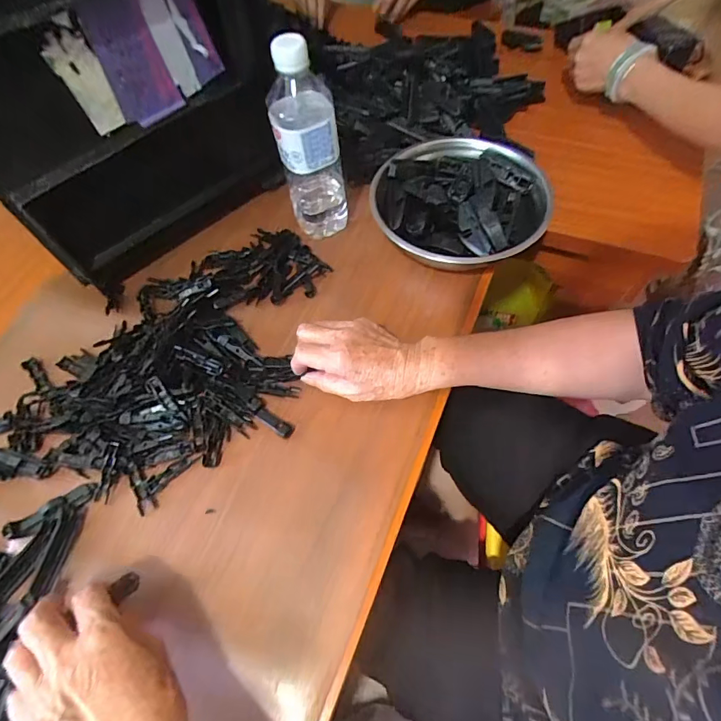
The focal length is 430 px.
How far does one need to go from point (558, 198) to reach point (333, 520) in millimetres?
505

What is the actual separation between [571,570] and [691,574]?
0.11 m

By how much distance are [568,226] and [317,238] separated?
323 millimetres

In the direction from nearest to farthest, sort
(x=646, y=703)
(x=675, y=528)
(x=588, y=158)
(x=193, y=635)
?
(x=646, y=703)
(x=675, y=528)
(x=193, y=635)
(x=588, y=158)

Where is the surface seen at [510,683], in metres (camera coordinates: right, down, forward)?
(0.131, 0.281, 0.372)

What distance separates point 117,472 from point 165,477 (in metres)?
0.04

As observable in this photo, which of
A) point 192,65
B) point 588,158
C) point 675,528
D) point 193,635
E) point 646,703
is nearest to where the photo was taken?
point 646,703

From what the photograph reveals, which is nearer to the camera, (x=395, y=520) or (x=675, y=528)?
(x=675, y=528)

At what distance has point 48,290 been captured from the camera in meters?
0.50

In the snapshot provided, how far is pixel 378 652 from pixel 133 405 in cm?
34.6

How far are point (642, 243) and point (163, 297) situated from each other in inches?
23.03

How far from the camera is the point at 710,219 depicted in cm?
76.9

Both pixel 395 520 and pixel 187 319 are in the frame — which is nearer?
pixel 395 520

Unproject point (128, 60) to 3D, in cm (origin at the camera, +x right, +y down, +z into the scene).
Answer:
(-20.6, -26.7, 38.0)

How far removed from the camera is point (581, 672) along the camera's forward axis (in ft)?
0.91

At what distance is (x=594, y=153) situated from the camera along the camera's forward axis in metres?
0.61

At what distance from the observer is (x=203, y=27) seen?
15.78 inches

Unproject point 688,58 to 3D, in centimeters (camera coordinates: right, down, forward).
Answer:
(52.0, -48.0, 67.9)

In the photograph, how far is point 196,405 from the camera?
1.408 ft

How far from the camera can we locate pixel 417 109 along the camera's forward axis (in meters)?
0.61

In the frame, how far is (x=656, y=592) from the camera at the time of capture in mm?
252

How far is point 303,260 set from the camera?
0.52 m

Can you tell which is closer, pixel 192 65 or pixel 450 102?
pixel 192 65
